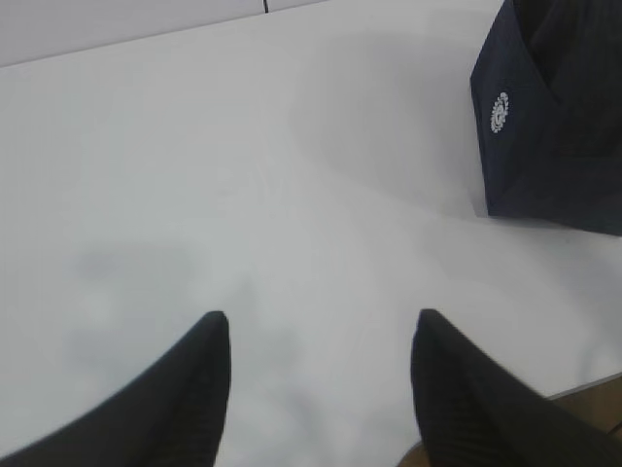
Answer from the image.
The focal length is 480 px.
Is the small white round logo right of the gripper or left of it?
right
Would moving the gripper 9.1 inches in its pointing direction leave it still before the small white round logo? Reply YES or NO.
YES
